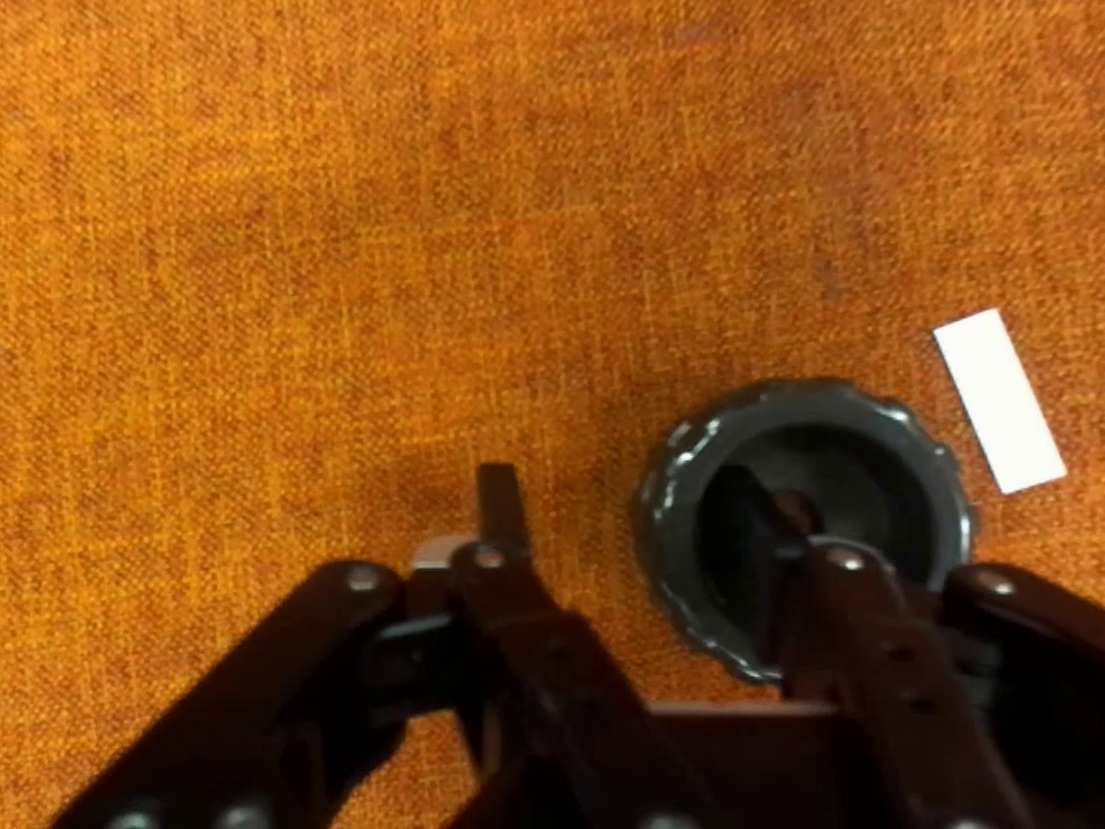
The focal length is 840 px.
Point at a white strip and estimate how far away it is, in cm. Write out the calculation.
Position in the image: (1000, 403)
Endpoints: (964, 318), (1037, 486)
Span in pixels = sqrt((1037 - 964)^2 + (486 - 318)^2) = 183 px
Actual span: about 3.7 cm
Depth = focal length * actual span / span in pixels = 840 * 3.7 / 183 = 17.0 cm
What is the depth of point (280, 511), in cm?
18.0
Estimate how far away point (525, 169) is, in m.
0.182
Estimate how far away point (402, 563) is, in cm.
17.8
